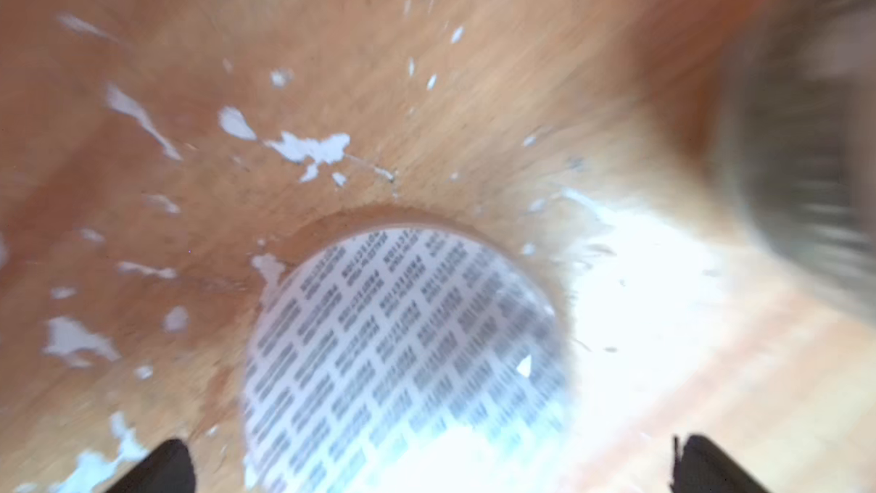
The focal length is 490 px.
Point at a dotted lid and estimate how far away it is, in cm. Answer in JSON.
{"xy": [402, 368], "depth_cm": 12.3}
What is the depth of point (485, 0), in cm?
12.2
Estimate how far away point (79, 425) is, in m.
0.133
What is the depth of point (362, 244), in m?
0.121
